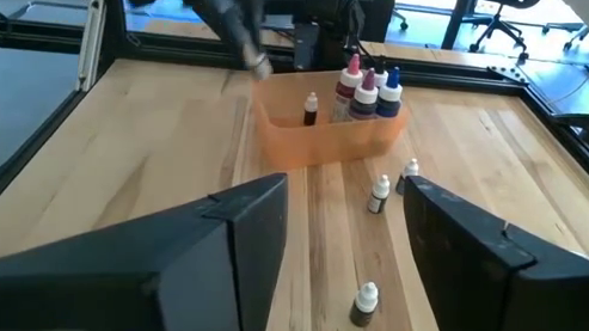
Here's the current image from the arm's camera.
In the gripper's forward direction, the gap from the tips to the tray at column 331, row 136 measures 33.3 cm.
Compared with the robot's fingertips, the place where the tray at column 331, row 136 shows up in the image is higher.
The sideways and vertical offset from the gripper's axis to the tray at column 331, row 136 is 0.8 cm right and 12.2 cm down.
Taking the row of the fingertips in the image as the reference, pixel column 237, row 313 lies below it.
